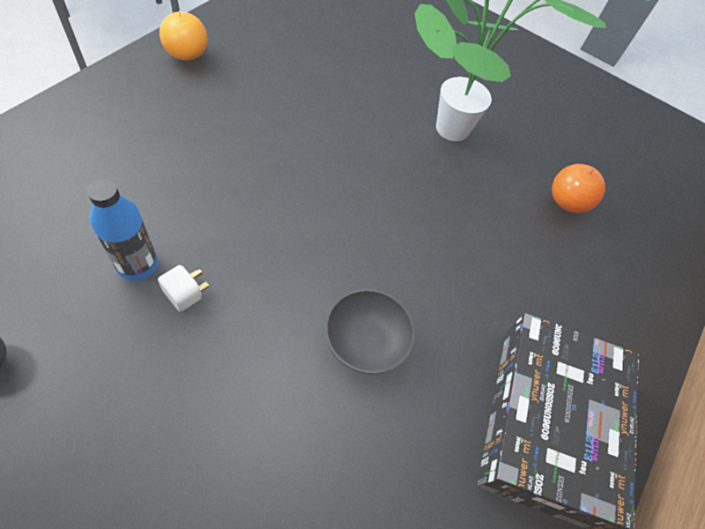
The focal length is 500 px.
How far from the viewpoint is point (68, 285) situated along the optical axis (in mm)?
649

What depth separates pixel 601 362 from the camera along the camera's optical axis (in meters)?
0.613

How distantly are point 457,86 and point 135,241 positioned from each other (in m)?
0.558

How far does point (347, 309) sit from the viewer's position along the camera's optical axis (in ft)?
2.186

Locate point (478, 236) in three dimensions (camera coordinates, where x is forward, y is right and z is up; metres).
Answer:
(0.771, 0.193, 0.043)

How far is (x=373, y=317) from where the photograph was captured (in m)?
0.674

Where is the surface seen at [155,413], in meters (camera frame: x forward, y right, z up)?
(0.581, -0.228, -0.173)

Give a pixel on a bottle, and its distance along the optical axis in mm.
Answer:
(121, 231), 573 mm

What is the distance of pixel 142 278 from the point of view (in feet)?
2.175

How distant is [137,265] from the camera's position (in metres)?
0.637

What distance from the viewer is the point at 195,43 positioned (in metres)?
0.851

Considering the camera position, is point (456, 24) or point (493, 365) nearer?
point (493, 365)

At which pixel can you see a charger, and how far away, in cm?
[181, 287], 62.4 cm

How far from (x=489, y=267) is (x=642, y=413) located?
0.898 ft

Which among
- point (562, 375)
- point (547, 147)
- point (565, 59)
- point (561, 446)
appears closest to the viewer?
point (561, 446)

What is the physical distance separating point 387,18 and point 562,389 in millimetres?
805

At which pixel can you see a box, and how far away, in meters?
(564, 426), 0.566 meters

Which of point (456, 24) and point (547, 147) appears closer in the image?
point (547, 147)

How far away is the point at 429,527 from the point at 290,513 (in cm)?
15.4

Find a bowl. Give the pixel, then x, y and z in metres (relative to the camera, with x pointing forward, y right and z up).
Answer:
(369, 331), at (0.663, 0.023, -0.088)

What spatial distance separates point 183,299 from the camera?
0.624m
